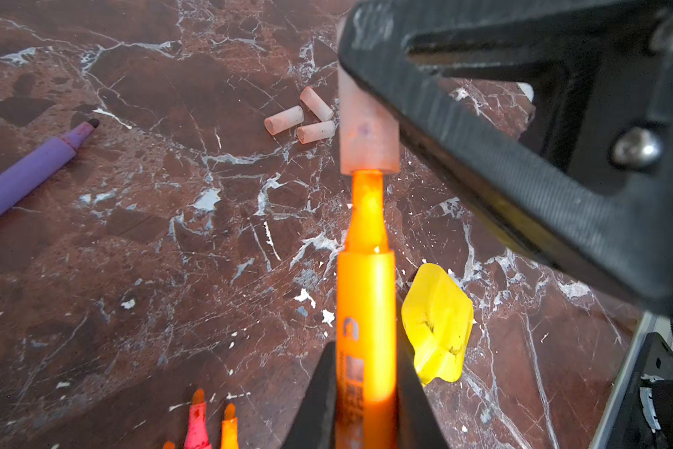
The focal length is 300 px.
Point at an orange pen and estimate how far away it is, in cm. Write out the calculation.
Pixel: (366, 376)
Opposite edges: (337, 312), (395, 313)
Apparent size = sqrt((395 - 337)^2 + (313 - 312)^2) = 58 px
Real size ≈ 1.3 cm
Depth = focal length * real size / apparent size = 300 * 1.3 / 58 = 6.7 cm
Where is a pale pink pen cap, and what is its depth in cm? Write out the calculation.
Pixel: (287, 119)
Opposite edges: (266, 128), (303, 111)
Apparent size = sqrt((303 - 266)^2 + (128 - 111)^2) = 41 px
Real size ≈ 3.9 cm
Depth = focal length * real size / apparent size = 300 * 3.9 / 41 = 28.5 cm
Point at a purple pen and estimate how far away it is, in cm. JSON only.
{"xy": [53, 152], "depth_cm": 19.0}
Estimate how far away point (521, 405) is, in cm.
26.6
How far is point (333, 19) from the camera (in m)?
0.403
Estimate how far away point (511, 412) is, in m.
0.259
